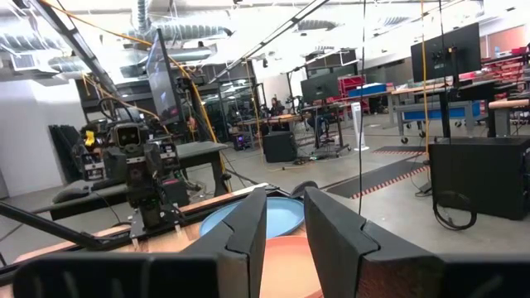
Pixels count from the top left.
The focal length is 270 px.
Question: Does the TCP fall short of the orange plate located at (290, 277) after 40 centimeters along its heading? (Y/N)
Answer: N.

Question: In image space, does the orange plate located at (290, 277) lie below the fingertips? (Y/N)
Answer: Y.

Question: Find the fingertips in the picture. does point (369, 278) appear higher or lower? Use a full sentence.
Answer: In the picture, point (369, 278) appears lower than the fingertips.

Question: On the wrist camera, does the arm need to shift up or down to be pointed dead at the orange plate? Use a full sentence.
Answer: In the camera picture, the vertical way to aim at the orange plate is down.

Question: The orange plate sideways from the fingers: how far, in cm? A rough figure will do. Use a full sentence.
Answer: The horizontal offset in the image from the tool tip to the orange plate is 3 centimeters to the right.

